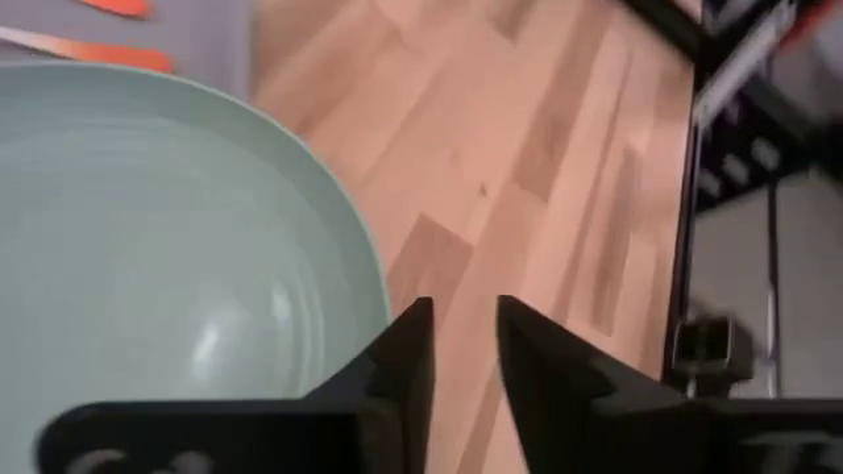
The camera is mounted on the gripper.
<question>Work out how far the gripper fingertips are from the plate seen at x=191, y=278.</question>
<answer>It's 17.0 centimetres.</answer>
